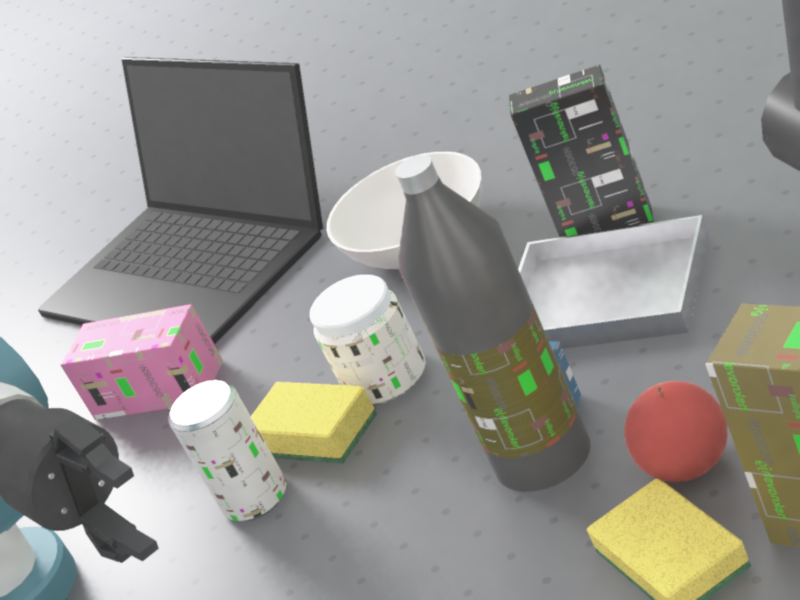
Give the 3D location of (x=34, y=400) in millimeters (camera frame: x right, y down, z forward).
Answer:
(-280, 77, 1315)

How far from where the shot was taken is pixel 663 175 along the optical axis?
1.775 metres

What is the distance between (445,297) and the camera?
1.346m

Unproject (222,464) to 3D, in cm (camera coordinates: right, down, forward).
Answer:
(-15.9, 14.7, 153.2)

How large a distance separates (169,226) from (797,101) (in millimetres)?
895

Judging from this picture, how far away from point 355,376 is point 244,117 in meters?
0.462

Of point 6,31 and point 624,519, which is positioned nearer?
point 624,519

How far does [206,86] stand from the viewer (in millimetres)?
1991

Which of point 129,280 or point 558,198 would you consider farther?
point 129,280

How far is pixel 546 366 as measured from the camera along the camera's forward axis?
4.625 feet

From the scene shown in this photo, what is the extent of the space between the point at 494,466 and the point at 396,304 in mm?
221

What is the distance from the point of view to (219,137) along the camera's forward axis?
6.572 feet

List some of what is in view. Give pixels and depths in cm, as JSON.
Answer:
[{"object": "can", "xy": [227, 450], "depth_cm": 152.6}, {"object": "jar", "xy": [367, 337], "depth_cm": 159.4}]

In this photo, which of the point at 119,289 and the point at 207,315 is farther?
the point at 119,289

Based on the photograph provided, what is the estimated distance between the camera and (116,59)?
261.1 cm

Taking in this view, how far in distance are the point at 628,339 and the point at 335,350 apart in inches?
10.72

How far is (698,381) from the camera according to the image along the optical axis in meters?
1.492

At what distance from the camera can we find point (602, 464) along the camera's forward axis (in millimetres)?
1453
